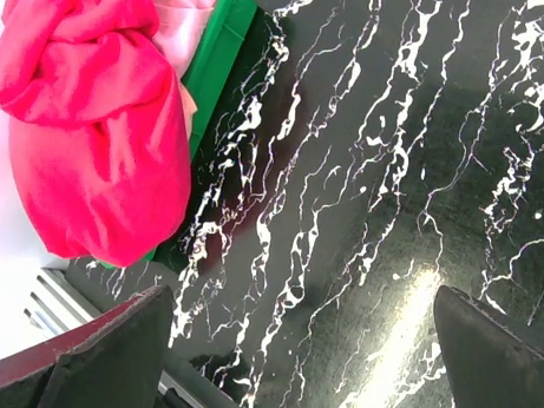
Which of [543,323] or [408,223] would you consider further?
[408,223]

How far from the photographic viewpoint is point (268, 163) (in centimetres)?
51.7

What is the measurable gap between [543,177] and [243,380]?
344 millimetres

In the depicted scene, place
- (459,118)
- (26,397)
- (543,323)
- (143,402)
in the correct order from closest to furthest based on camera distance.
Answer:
1. (26,397)
2. (143,402)
3. (543,323)
4. (459,118)

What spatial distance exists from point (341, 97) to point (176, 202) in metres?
0.211

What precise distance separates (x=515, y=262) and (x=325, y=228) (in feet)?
0.583

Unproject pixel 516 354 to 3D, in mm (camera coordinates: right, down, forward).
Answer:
(50, 30, 88)

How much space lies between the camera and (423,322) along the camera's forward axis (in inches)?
14.97

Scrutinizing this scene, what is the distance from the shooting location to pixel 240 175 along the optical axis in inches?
21.20

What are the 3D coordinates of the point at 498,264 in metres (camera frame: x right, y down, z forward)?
(0.182, 0.048, 0.355)

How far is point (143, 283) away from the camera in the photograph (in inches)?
23.74

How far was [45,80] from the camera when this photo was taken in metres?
0.482

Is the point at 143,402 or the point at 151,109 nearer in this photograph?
the point at 143,402

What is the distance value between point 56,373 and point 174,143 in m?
0.416

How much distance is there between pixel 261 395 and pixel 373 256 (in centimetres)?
18.6

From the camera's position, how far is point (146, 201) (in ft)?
1.624

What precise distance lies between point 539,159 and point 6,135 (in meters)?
0.646

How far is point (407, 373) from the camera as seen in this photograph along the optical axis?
14.90 inches

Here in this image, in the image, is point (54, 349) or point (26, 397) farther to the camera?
point (54, 349)

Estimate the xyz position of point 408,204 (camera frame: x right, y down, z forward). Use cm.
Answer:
(12.4, 0.1, 41.1)

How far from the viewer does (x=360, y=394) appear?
0.399 meters

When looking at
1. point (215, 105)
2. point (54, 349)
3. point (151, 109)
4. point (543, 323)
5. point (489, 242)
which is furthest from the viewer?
point (215, 105)

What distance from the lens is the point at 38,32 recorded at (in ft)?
1.517
